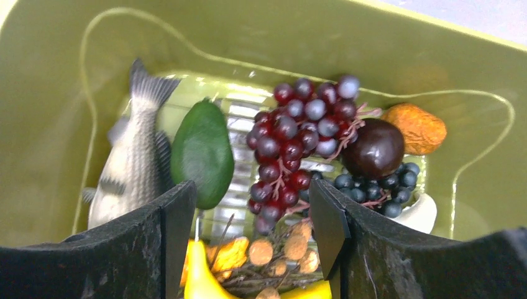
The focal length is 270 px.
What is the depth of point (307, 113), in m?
0.25
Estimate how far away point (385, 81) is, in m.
0.25
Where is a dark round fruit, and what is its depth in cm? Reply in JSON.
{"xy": [372, 156], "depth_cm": 25.5}
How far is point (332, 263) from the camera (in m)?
0.10
